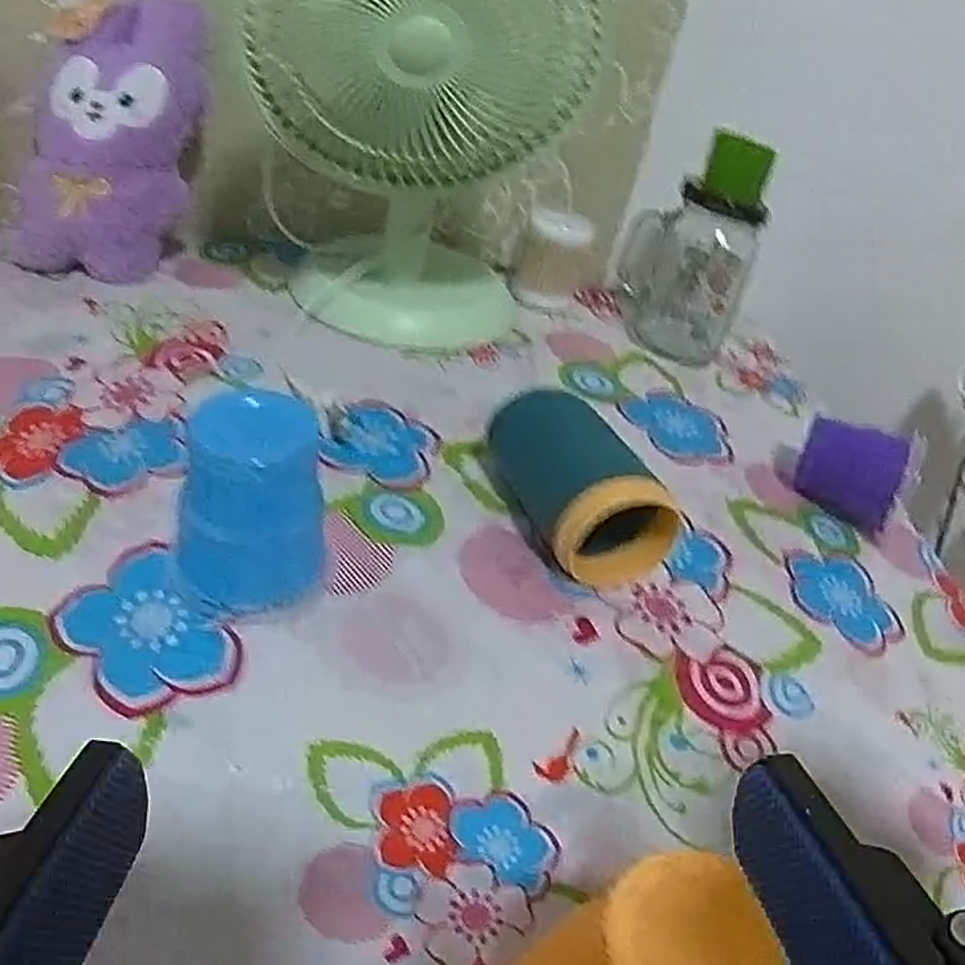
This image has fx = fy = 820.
Would a person carrying the blue cup over to the green fan have to move it toward the right or the left side of the photo? Right
Please say whether the blue cup is narrow enough for gripper fingers that open to 4.3 cm. Nope
